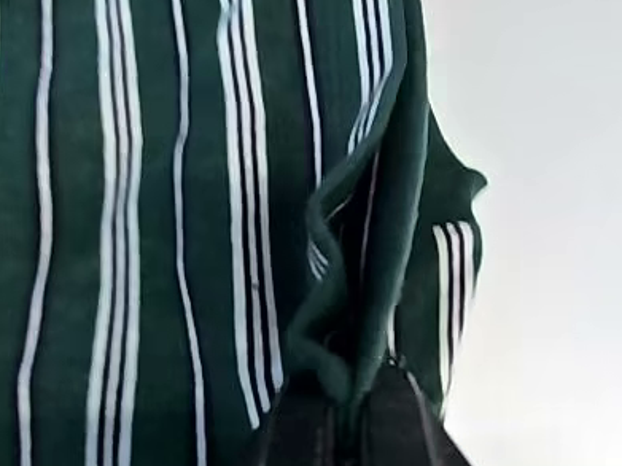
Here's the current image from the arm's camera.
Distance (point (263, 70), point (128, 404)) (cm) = 10
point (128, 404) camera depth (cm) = 13
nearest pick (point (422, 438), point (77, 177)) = point (422, 438)
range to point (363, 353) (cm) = 8
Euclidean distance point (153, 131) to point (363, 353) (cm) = 10
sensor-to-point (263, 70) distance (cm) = 15
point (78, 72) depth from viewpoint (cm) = 16
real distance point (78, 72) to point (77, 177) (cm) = 3
